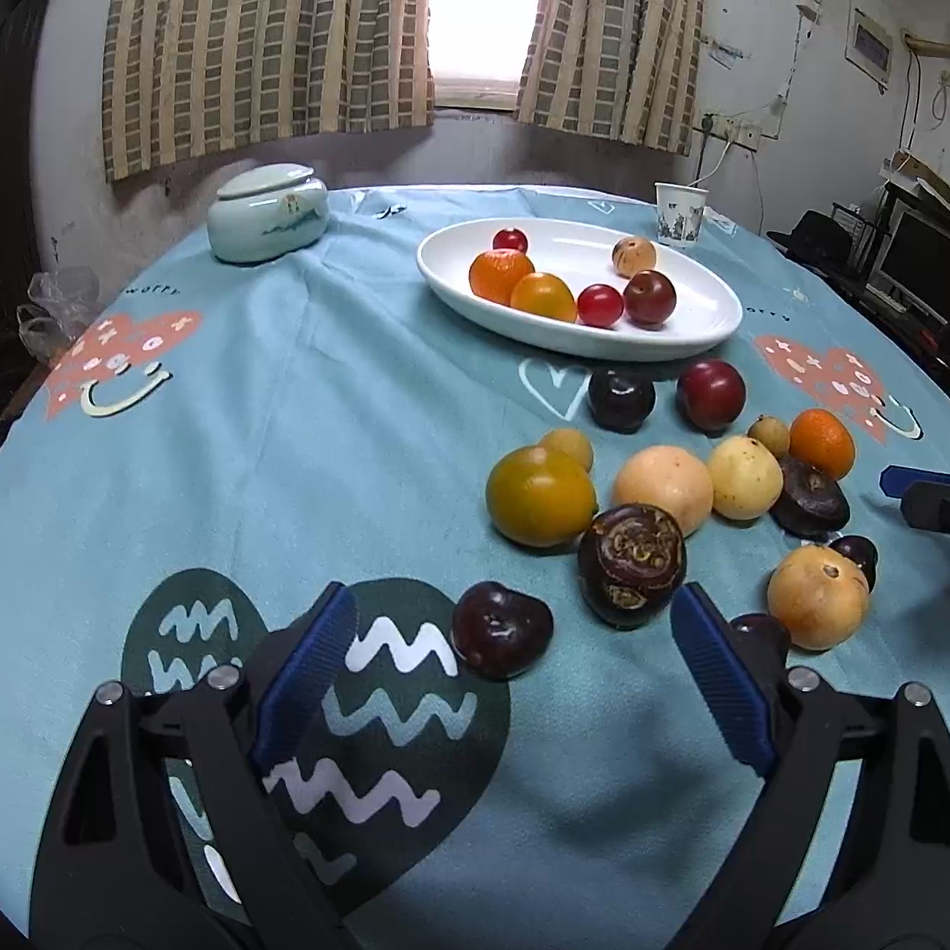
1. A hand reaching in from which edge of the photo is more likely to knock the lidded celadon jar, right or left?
left
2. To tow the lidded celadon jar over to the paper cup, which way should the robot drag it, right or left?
right
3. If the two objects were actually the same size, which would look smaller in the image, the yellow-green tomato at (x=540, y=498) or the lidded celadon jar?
the lidded celadon jar
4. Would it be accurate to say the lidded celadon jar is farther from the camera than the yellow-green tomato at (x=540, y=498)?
yes
